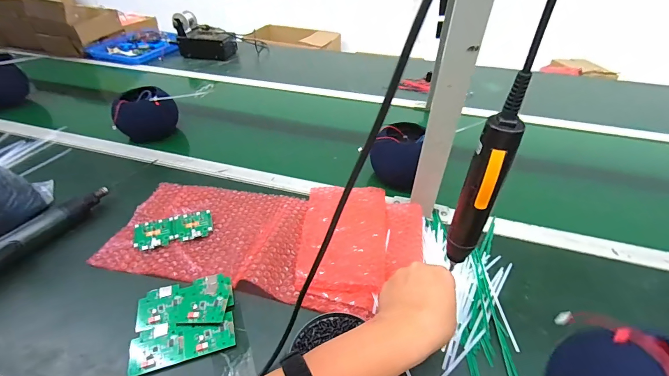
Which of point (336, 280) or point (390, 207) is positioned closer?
point (336, 280)

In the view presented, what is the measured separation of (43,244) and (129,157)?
24.5cm

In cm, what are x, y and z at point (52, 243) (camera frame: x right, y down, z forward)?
(-42.5, 8.4, 48.1)

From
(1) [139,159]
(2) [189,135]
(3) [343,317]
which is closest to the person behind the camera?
(3) [343,317]

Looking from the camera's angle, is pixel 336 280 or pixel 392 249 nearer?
pixel 336 280

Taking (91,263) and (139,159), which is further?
(139,159)

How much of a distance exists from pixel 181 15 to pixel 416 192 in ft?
3.62

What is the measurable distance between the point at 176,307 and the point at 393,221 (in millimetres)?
341

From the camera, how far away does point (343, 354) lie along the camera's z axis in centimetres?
27.7

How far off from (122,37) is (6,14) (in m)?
0.34

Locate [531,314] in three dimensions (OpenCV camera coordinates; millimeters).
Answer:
(263, 169, 430)

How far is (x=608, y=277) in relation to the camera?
48.0cm

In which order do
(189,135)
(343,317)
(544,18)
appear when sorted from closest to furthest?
(544,18)
(343,317)
(189,135)

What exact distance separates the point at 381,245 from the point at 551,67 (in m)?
2.17

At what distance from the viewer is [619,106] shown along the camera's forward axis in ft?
4.47

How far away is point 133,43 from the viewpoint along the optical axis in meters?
1.23

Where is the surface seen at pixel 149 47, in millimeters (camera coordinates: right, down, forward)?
(-708, -537, 1216)

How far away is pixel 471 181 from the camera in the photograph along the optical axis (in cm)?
30.8

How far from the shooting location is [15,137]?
2.369ft

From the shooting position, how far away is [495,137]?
0.896ft

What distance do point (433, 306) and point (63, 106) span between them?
1190mm

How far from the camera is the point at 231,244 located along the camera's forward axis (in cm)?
50.7

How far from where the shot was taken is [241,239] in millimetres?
514
